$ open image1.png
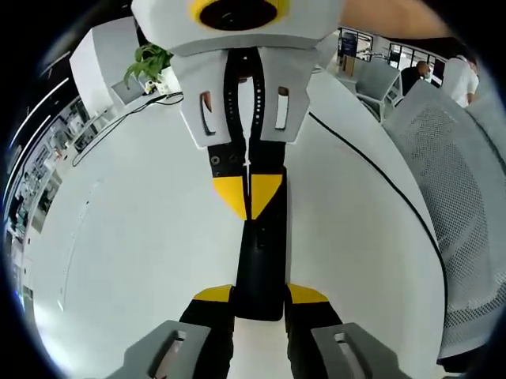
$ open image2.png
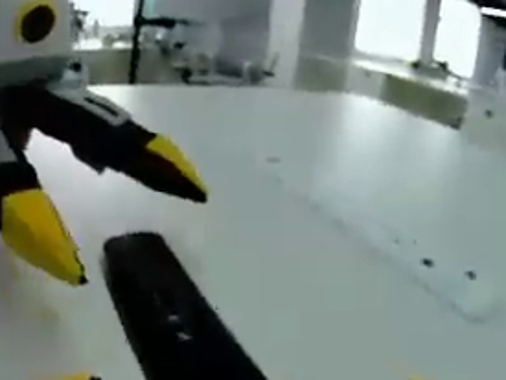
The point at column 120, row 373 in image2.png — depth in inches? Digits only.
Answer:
5.7
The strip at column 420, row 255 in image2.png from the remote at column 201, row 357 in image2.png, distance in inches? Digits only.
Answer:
7.5
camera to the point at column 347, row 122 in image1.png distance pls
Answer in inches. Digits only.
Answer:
10.3
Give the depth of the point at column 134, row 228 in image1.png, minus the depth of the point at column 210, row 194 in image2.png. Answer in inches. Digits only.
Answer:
-6.1
